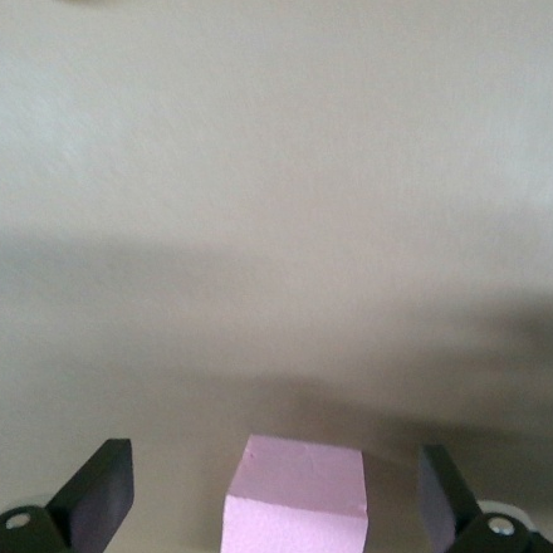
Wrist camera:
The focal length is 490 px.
The approach depth from the fingertips to the pink block is about 3.4 cm.
To be in line with the pink block, the fingertips should slide 0.6 cm to the right.
Pointing the TCP at the pink block means moving it in the image down.
